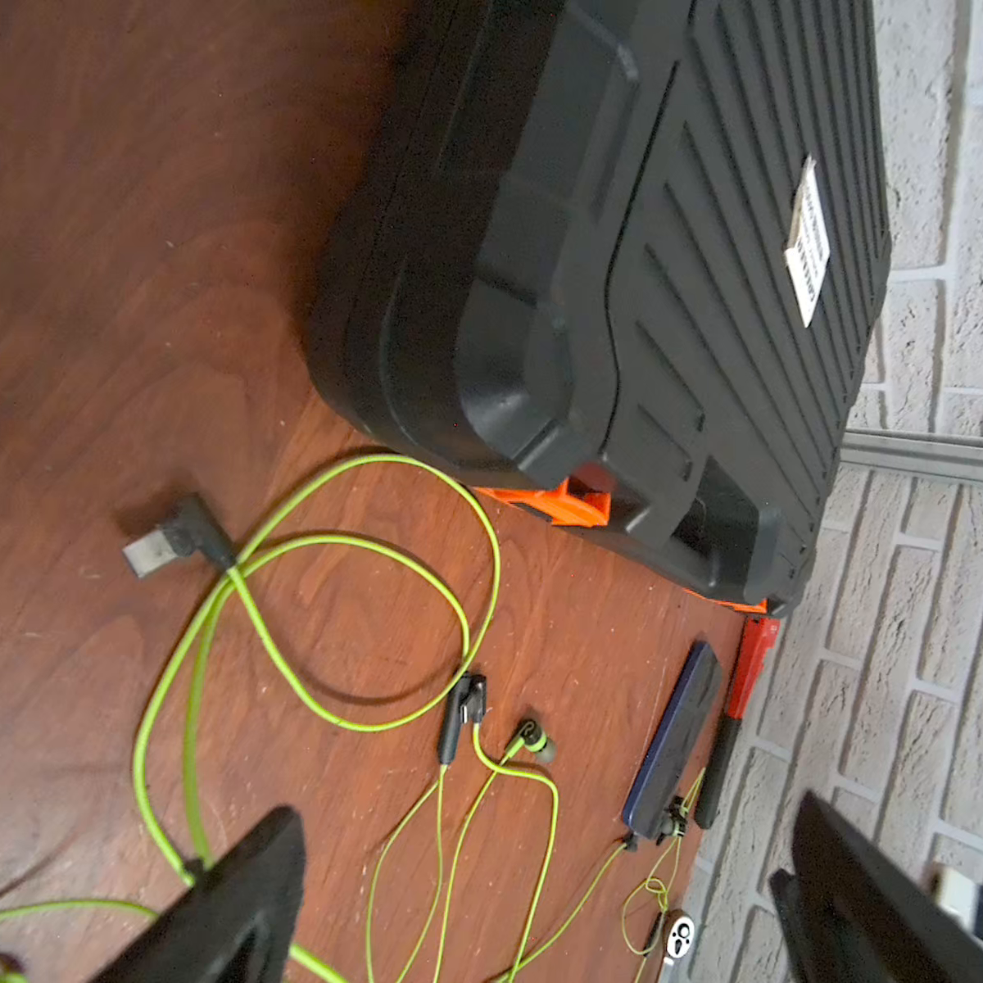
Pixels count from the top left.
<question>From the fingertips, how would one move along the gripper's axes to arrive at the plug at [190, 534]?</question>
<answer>That's 3.6 in to the left, 0.8 in up and 2.3 in forward.</answer>
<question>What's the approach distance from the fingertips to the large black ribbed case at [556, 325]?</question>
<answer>Approx. 2.6 in.</answer>
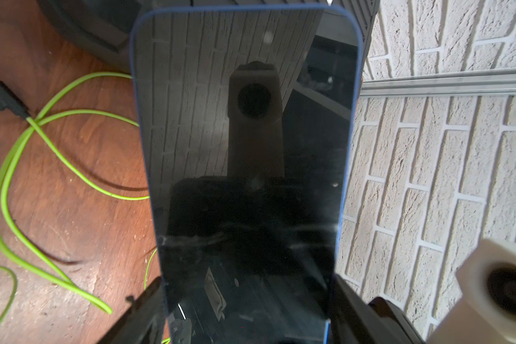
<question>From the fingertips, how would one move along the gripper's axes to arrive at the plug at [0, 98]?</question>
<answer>That's 5.3 in to the left, 2.6 in up and 2.1 in forward.</answer>
